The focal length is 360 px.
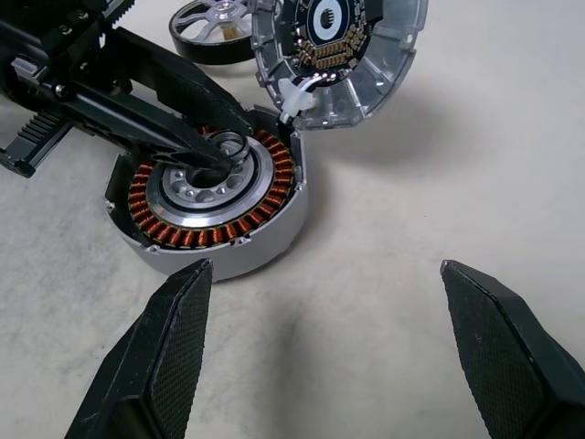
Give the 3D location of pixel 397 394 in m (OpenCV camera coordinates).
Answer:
(0.036, 0.058, 0.118)

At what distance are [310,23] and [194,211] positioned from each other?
9.2 cm

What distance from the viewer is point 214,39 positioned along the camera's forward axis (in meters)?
0.244

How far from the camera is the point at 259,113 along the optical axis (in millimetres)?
175

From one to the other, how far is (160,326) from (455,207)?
0.458 ft

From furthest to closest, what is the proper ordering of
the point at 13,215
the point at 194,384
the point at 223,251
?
1. the point at 13,215
2. the point at 223,251
3. the point at 194,384

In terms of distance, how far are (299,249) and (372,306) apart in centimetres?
4.0

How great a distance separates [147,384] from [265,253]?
8.4 cm

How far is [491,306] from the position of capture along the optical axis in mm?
77

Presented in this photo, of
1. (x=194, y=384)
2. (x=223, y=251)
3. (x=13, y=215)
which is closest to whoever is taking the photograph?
(x=194, y=384)

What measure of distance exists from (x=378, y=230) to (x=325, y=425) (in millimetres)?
81

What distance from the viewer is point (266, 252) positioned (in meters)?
0.142

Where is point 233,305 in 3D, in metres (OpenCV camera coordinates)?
(-0.021, 0.035, 0.144)

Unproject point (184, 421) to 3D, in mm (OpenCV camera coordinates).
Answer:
(-22, 43, 76)

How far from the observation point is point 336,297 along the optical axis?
0.142 m

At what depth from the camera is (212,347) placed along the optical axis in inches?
5.29

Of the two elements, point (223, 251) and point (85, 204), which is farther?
point (85, 204)

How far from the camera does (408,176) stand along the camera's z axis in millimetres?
177

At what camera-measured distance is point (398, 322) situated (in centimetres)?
13.3

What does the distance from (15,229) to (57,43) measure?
0.327 feet

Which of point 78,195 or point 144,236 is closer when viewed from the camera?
point 144,236

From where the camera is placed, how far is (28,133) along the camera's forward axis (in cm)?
14.5

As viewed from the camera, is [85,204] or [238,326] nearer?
[238,326]
